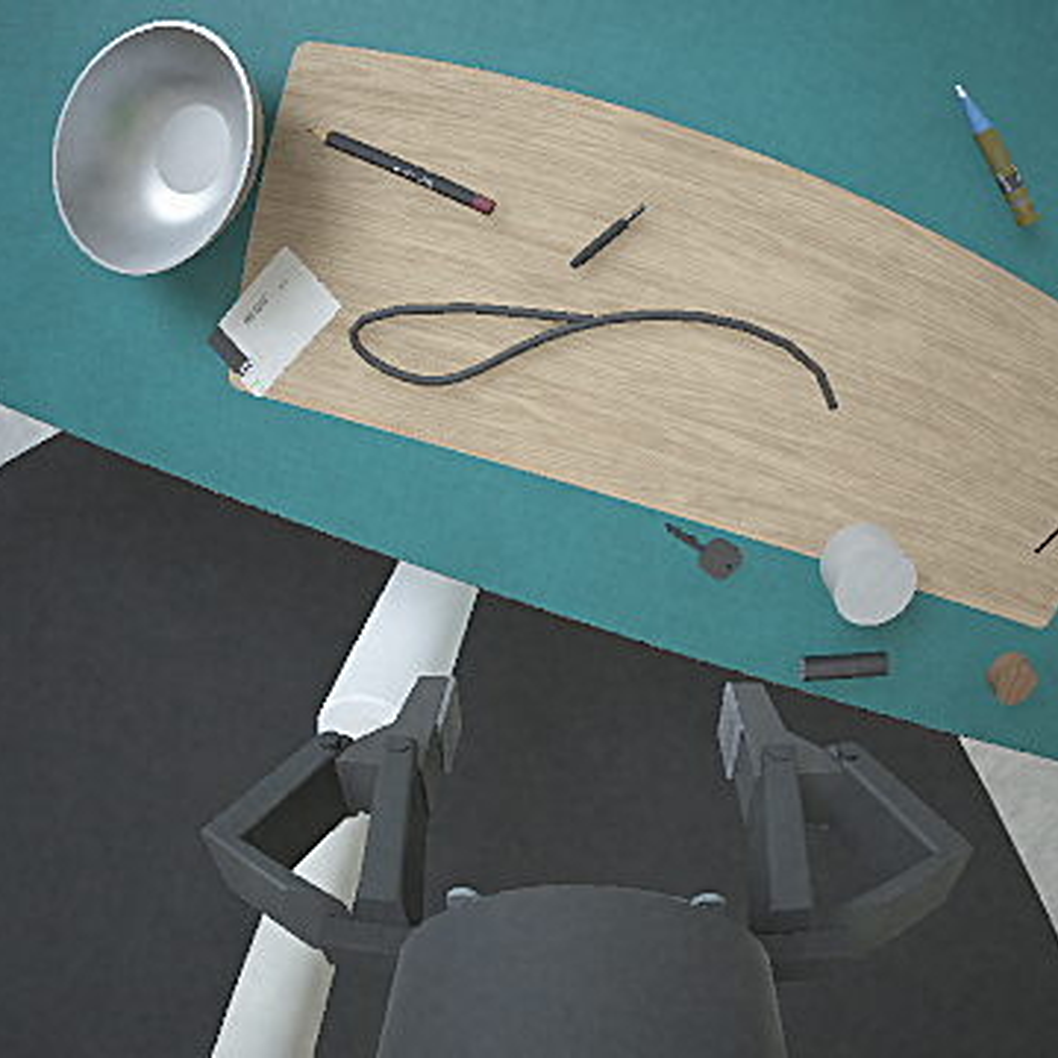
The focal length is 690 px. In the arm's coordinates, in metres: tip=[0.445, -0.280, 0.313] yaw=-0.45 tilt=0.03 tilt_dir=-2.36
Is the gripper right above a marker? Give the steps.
Marker: at (1000, 163)
Spot straight below the gripper: (602, 399)
Gap right in the picture ≈ 0.229 m
Gap up in the picture ≈ 0.165 m
Picture right, in the arm's axes = (cos(yaw), sin(yaw)) = (cos(-0.45), sin(-0.45)) = (0.900, -0.435)
Picture up, in the arm's axes = (-sin(yaw), cos(yaw)) = (0.435, 0.900)
Move = gap right × picture right + gap up × picture up = 0.229 × (0.900, -0.435) + 0.165 × (0.435, 0.900) = (0.278, 0.049) m
Goal = tip + move = (0.445, -0.280) + (0.278, 0.049) = (0.723, -0.231) m
Distance to move = √(0.278² + 0.049²) = 0.282 m
Lined up (within 0.02 m)? 0.282 ≥ 0.02, so no
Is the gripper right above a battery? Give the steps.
Battery: at (841, 665)
Spot straight below the gripper: (602, 399)
Gap right in the picture ≈ 0.176 m
Gap up in the picture ≈ -0.180 m
Picture right, in the arm's axes = (cos(yaw), sin(yaw)) = (cos(-0.45), sin(-0.45)) = (0.900, -0.435)
Picture up, in the arm's axes = (-sin(yaw), cos(yaw)) = (0.435, 0.900)
Move = gap right × picture right + gap up × picture up = 0.176 × (0.900, -0.435) + (-0.180) × (0.435, 0.900) = (0.080, -0.239) m
Goal = tip + move = (0.445, -0.280) + (0.080, -0.239) = (0.525, -0.519) m
Distance to move = √(0.080² + (-0.239)²) = 0.252 m
Lined up (within 0.02 m)? 0.252 ≥ 0.02, so no
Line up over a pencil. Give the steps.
Pencil: at (407, 171)
Spot straight below the gripper: (602, 399)
Gap right in the picture ≈ -0.111 m
Gap up in the picture ≈ 0.135 m
Picture right, in the arm's axes = (cos(yaw), sin(yaw)) = (cos(-0.45), sin(-0.45)) = (0.900, -0.435)
Picture up, in the arm's axes = (-sin(yaw), cos(yaw)) = (0.435, 0.900)
Move = gap right × picture right + gap up × picture up = -0.111 × (0.900, -0.435) + 0.135 × (0.435, 0.900) = (-0.041, 0.170) m
Goal = tip + move = (0.445, -0.280) + (-0.041, 0.170) = (0.404, -0.110) m
Distance to move = √((-0.041)² + 0.170²) = 0.175 m
Lined up before the move (within 0.02 m)? 0.175 ≥ 0.02, so no
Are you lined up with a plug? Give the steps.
Plug: at (603, 239)
Spot straight below the gripper: (602, 399)
Gap right in the picture ≈ -0.001 m
Gap up in the picture ≈ 0.095 m
Picture right, in the arm's axes = (cos(yaw), sin(yaw)) = (cos(-0.45), sin(-0.45)) = (0.900, -0.435)
Picture up, in the arm's axes = (-sin(yaw), cos(yaw)) = (0.435, 0.900)
Move = gap right × picture right + gap up × picture up = -0.001 × (0.900, -0.435) + 0.095 × (0.435, 0.900) = (0.040, 0.086) m
Goal = tip + move = (0.445, -0.280) + (0.040, 0.086) = (0.485, -0.194) m
Distance to move = √(0.040² + 0.086²) = 0.095 m
Lined up (within 0.02 m)? 0.095 ≥ 0.02, so no
